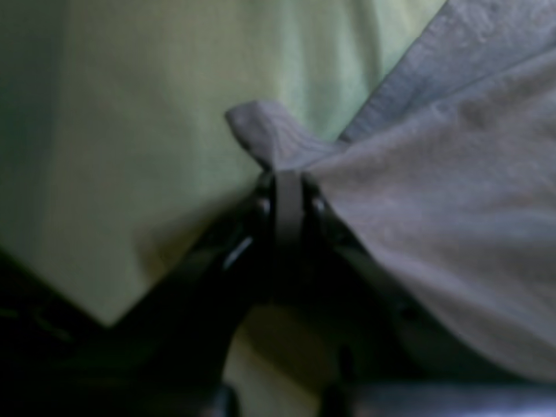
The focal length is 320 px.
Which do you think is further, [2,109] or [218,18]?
[218,18]

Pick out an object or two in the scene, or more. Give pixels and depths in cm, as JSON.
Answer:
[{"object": "shirt", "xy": [482, 190], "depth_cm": 21.0}]

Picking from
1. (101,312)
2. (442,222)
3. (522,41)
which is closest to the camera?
(101,312)

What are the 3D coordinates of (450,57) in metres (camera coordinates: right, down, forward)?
(0.130, -0.114, 0.236)

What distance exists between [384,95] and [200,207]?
0.15 m

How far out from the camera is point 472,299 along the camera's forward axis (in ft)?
0.61

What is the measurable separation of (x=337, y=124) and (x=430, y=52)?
9.8 cm

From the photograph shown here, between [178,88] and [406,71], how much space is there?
16.4 cm

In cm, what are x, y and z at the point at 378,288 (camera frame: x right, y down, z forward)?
(2.2, 1.8, 6.9)

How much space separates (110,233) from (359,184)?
149 millimetres

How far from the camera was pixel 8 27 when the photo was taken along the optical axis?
0.20 metres

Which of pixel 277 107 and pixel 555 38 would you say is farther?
pixel 555 38

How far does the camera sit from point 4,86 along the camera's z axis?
18.8 centimetres

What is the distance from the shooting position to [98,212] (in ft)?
0.58

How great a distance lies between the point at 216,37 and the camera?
221 millimetres

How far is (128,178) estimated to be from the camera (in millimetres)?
186

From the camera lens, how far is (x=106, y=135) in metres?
0.19

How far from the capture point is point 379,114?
0.707 feet
